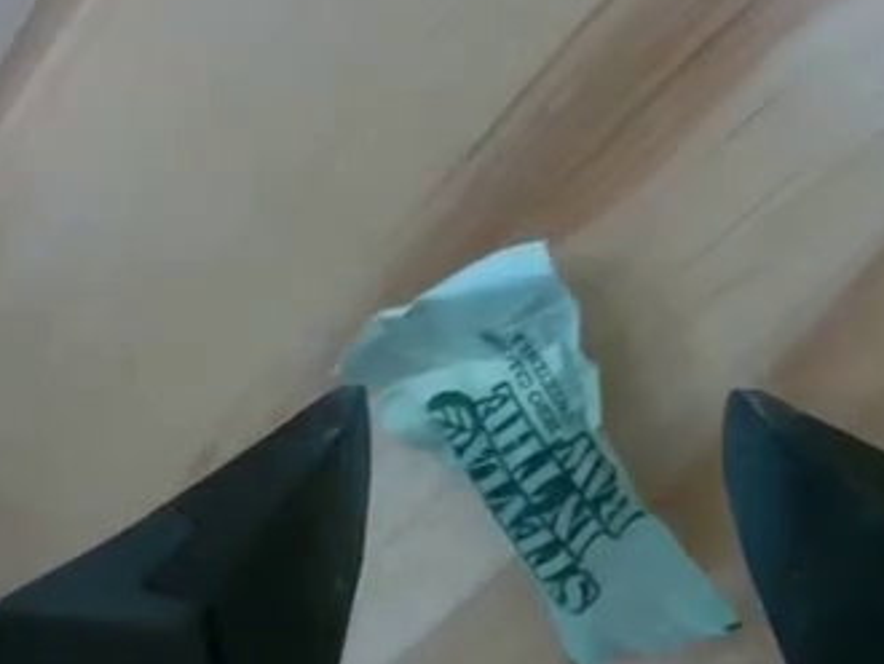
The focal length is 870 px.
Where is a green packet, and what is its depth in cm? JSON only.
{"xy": [478, 373], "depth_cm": 11.5}
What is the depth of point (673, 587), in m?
0.116
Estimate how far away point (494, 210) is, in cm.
11.2
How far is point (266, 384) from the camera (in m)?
0.126
